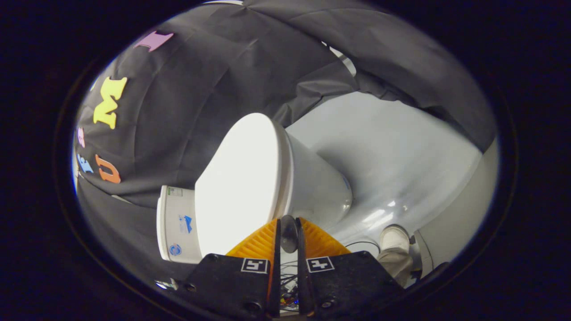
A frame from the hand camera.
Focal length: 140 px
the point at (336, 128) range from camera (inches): 26
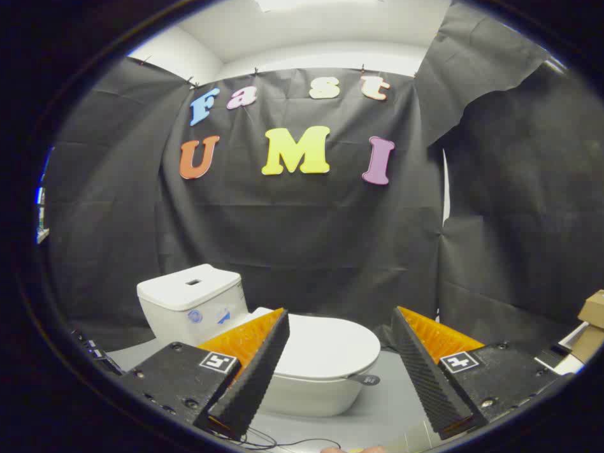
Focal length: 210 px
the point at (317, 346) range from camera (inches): 19
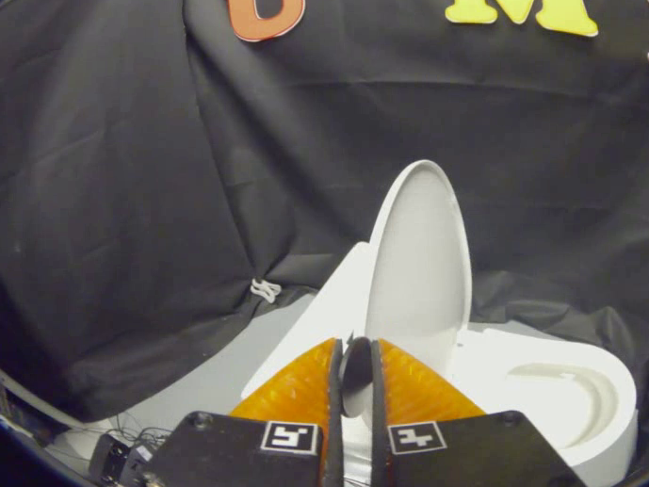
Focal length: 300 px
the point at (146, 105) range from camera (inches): 32
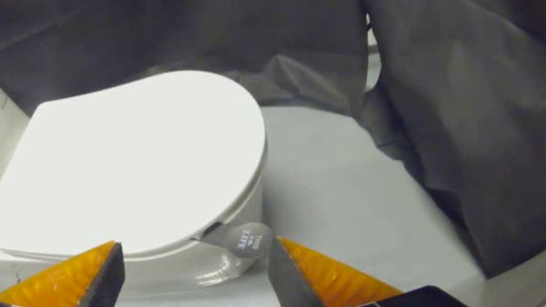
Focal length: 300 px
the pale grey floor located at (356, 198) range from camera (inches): 30
